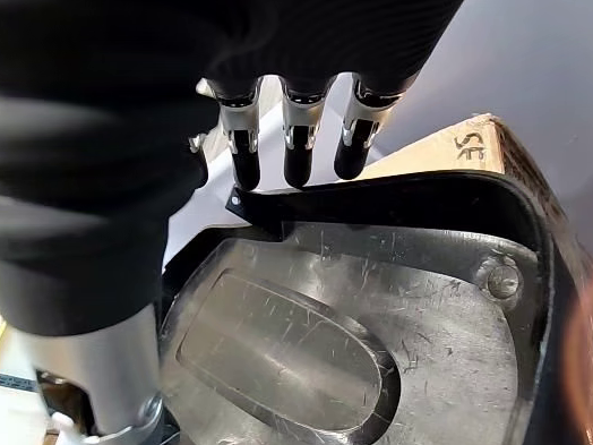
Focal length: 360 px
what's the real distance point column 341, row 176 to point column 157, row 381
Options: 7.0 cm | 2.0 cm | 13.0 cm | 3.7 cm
13.0 cm
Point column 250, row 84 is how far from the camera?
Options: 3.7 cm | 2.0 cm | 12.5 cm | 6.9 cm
12.5 cm
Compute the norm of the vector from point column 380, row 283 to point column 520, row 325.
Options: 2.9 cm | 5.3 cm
5.3 cm
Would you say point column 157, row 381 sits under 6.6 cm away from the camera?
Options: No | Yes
No
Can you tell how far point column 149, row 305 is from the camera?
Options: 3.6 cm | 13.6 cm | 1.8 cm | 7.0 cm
7.0 cm
